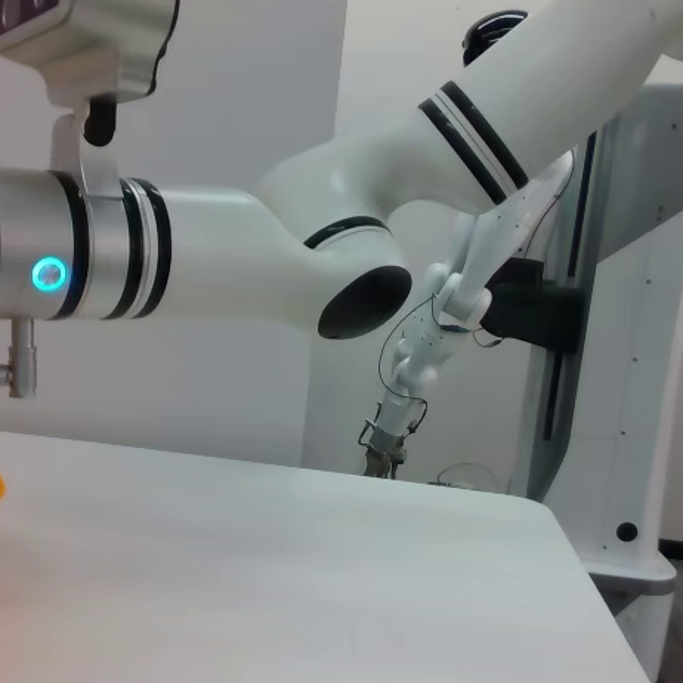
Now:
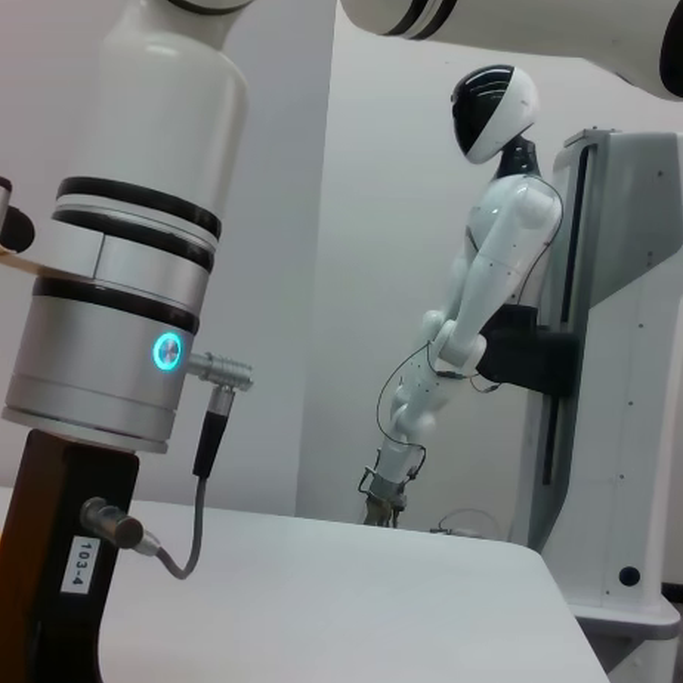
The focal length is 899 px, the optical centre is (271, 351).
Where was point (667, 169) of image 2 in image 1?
[681, 121]
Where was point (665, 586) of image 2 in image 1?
[663, 542]
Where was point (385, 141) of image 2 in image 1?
[392, 88]
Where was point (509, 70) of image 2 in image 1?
[522, 16]
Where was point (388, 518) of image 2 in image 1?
[386, 470]
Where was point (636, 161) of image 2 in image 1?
[650, 113]
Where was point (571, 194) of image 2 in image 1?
[582, 146]
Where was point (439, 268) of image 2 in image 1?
[444, 220]
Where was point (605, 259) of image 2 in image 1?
[615, 213]
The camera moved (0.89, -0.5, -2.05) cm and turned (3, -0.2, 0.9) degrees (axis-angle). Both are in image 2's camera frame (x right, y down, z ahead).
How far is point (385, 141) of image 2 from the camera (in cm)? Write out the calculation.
Same point in image 1: (392, 88)
Lens distortion: small
Corrected for the turn = (392, 88) rotated by (-3, 0.2, -0.9) degrees = (390, 136)
Shift in x = 390 - 385 = 5 px, too small to triangulate
Depth by eye ≈ 248.5 cm
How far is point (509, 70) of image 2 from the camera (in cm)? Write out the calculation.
Same point in image 1: (522, 16)
Lens distortion: small
Corrected for the turn = (522, 16) rotated by (-3, 0.2, -0.9) degrees = (516, 65)
Shift in x = 516 - 509 = 7 px, too small to triangulate
Depth by eye ≈ 194.0 cm
